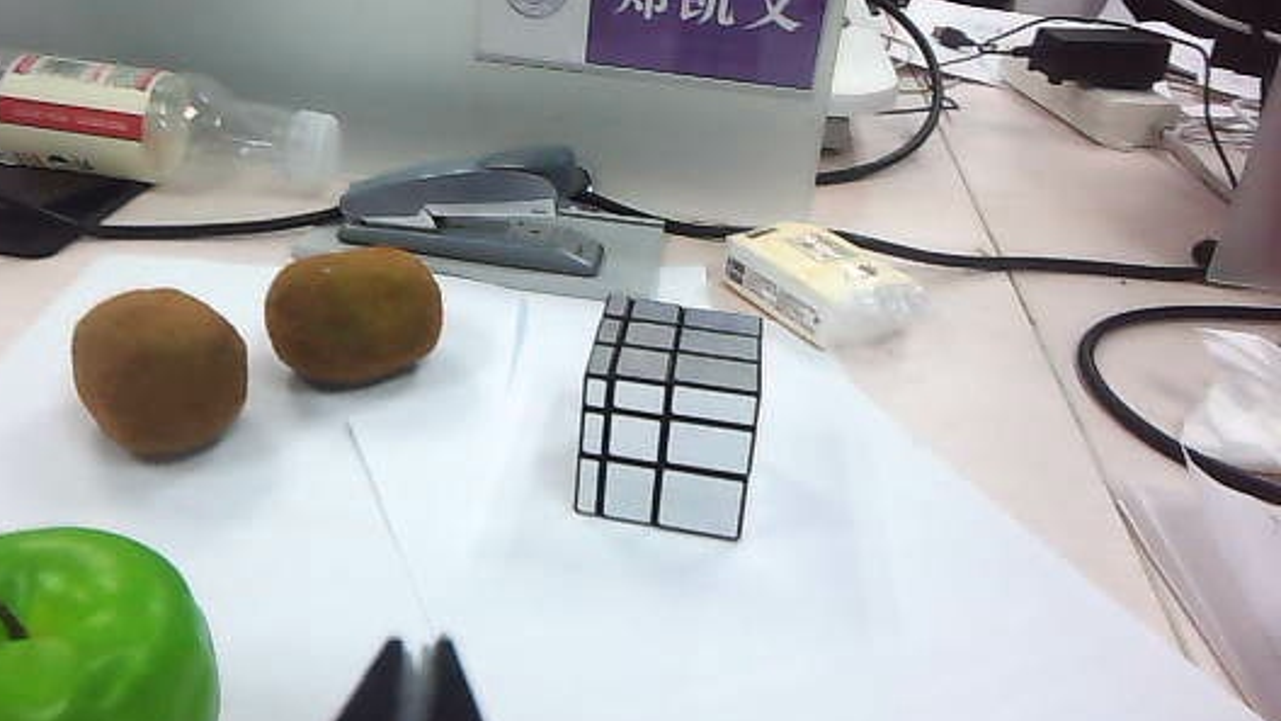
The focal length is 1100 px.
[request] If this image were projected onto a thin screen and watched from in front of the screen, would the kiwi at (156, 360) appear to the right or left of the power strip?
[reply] Left.
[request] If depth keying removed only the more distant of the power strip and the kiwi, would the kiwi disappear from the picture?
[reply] No.
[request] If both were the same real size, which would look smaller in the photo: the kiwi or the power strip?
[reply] The power strip.
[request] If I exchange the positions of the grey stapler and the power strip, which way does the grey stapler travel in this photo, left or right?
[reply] Right.
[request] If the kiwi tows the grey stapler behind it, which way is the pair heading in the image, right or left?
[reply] Left.
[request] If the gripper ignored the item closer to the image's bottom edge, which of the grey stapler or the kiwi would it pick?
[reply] The grey stapler.
